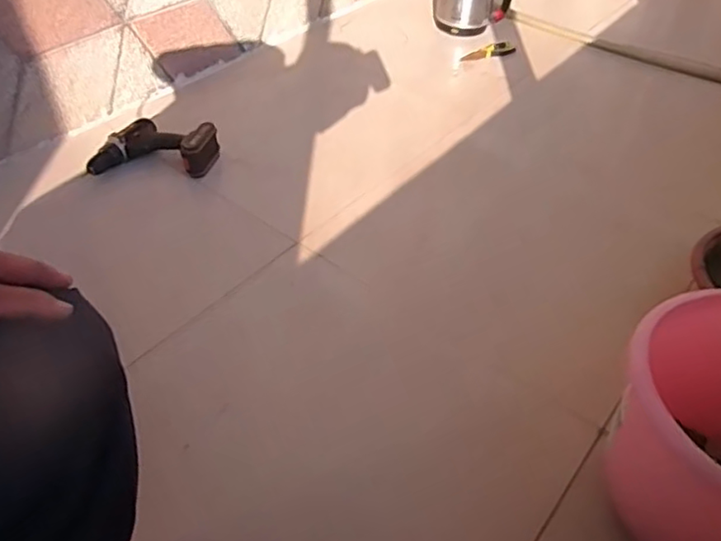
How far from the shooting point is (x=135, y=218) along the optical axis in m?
1.145

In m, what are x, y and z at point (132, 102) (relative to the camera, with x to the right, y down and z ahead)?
(-0.519, -0.382, 1.411)

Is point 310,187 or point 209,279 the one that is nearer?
point 209,279

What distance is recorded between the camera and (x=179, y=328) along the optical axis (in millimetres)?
988

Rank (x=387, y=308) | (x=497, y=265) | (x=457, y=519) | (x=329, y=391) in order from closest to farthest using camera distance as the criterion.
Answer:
(x=457, y=519) < (x=329, y=391) < (x=387, y=308) < (x=497, y=265)

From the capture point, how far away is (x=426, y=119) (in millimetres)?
1454

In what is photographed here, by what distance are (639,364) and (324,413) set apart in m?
0.447

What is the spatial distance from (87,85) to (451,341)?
0.942 m

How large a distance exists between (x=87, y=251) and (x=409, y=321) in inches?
22.39

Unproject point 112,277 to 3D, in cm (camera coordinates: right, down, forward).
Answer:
(-41.5, 1.2, 103.8)

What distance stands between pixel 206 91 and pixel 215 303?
64.3cm

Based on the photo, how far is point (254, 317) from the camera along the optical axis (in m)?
1.023

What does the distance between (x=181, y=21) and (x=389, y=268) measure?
0.793 metres

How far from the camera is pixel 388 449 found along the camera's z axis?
869 mm

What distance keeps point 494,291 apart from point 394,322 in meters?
0.208

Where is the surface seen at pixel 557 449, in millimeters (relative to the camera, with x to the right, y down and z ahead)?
(275, 250, 867)

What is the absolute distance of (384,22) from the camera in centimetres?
177.6

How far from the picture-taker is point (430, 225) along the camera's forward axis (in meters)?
1.200

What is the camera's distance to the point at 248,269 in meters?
1.078

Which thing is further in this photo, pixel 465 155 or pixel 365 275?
pixel 465 155

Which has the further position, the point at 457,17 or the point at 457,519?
the point at 457,17

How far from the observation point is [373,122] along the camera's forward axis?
142.4 cm

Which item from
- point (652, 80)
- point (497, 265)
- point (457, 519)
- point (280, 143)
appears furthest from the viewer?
point (652, 80)
